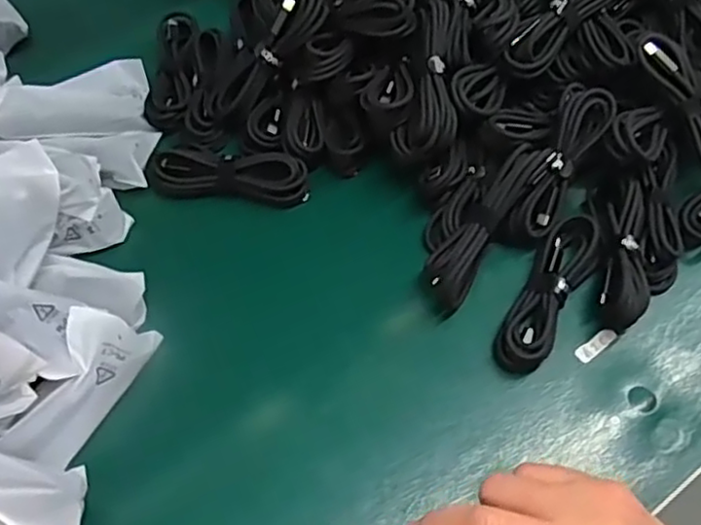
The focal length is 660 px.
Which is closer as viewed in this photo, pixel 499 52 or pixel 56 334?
pixel 56 334

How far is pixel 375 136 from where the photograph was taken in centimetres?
46.0

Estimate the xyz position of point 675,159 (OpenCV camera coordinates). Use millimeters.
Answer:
(222, -70, 450)

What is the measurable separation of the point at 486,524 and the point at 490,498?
0.099 ft

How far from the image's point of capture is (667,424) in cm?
37.4

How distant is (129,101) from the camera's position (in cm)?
48.4

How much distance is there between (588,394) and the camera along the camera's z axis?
0.39m

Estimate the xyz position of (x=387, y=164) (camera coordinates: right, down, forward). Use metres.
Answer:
(0.026, -0.069, 0.463)

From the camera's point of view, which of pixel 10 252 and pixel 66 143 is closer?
pixel 10 252

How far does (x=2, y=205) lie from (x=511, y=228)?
31.3 centimetres

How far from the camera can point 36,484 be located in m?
0.33

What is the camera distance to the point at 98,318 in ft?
1.25

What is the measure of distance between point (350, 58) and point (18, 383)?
303 millimetres

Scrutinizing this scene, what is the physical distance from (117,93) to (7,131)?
0.08m

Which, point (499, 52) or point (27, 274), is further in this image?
point (499, 52)

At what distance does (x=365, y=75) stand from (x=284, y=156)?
7.9 centimetres

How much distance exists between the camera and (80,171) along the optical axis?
43.0 centimetres

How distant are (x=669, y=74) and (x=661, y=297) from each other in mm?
148

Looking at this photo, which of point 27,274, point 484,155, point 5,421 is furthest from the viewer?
point 484,155

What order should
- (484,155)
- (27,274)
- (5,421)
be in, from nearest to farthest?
(5,421)
(27,274)
(484,155)

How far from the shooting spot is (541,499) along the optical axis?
28.0 cm

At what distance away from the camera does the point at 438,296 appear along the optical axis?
0.41m

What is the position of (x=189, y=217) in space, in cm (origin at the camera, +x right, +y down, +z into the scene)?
(-11.3, -3.2, 46.2)
